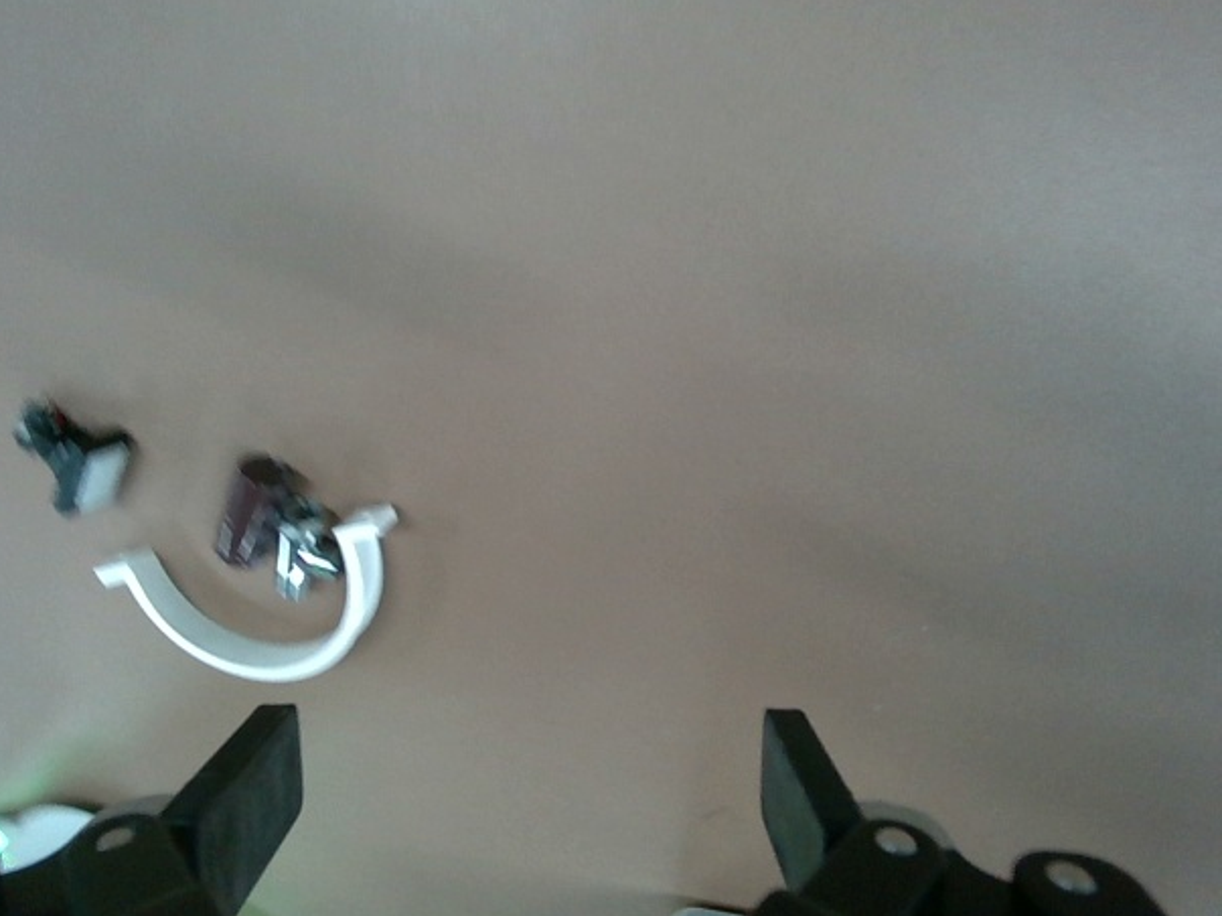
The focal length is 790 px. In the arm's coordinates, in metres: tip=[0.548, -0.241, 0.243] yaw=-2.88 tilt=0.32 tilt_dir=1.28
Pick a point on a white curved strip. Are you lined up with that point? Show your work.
White curved strip: pixel (274, 663)
Where the gripper would land: (643, 408)
Error right in the picture ~ -0.225 m
Error up in the picture ~ -0.172 m
Picture right, in the arm's axes = (cos(yaw), sin(yaw)) = (cos(-2.88), sin(-2.88)) = (-0.966, -0.259)
Picture up, in the arm's axes = (-sin(yaw), cos(yaw)) = (0.259, -0.966)
Move = error right * picture right + error up * picture up = -0.225 * (-0.966, -0.259) + (-0.172) * (0.259, -0.966) = (0.173, 0.224) m
Target = tip + move = (0.548, -0.241) + (0.173, 0.224) = (0.721, -0.017) m
Length of the move = sqrt(0.173**2 + 0.224**2) = 0.283 m
Lined up (within 0.02 m)? 0.283 >= 0.02, so no
